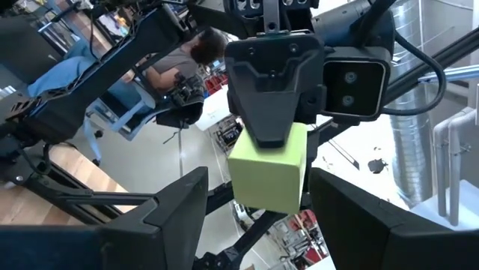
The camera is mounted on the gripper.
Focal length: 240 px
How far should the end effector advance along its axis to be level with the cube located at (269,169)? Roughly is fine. Roughly 15 mm
